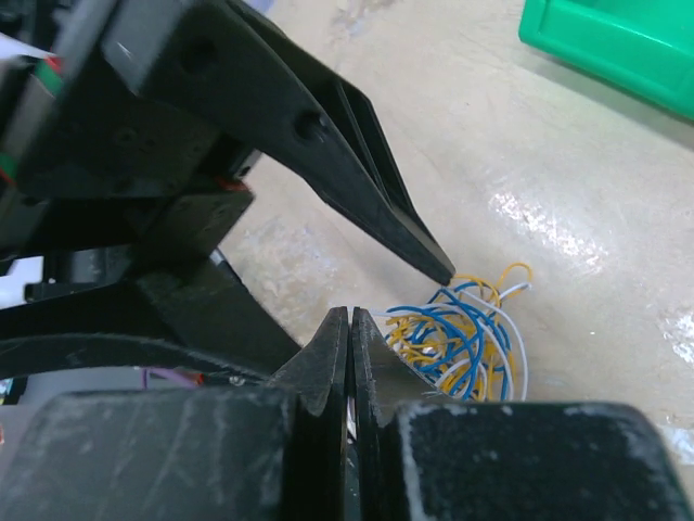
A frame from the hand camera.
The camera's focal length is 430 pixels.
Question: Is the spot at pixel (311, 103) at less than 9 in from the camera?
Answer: Yes.

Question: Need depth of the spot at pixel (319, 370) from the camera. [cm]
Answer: Roughly 8.8 cm.

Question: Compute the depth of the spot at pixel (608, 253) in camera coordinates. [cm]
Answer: Roughly 24.0 cm.

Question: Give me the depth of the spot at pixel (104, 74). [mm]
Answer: Roughly 87 mm.

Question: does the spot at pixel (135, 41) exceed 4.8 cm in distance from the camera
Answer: Yes.

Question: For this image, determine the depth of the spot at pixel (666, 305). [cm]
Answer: Roughly 21.9 cm.

